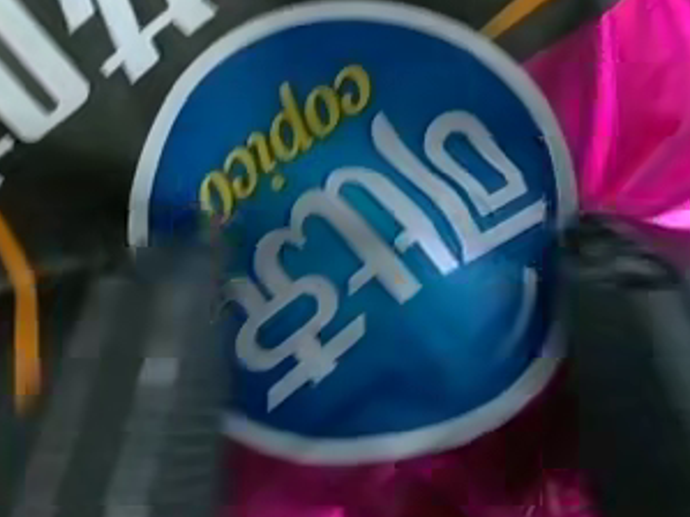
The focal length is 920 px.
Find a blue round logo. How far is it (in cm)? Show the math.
Location: (384, 167)
Edges: (261, 19), (475, 436)
Span in pixels = sqrt((475 - 261)**2 + (436 - 19)**2) = 469 px
True span ~ 4.7 cm
Distance from the camera = focal length * true span / span in pixels = 920 * 4.7 / 469 = 9.2 cm
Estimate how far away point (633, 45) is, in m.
0.095
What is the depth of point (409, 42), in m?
0.095
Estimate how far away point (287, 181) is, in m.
0.093
